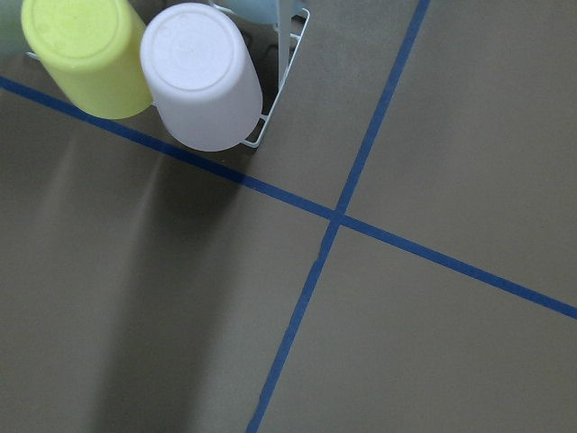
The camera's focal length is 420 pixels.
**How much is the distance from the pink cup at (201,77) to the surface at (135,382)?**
0.290 metres

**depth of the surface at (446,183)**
0.390 metres

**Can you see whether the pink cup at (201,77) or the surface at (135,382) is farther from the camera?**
the surface at (135,382)

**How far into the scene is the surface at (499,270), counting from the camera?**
0.391 metres

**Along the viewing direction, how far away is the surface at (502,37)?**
0.393 metres

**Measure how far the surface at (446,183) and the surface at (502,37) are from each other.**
0.149 metres

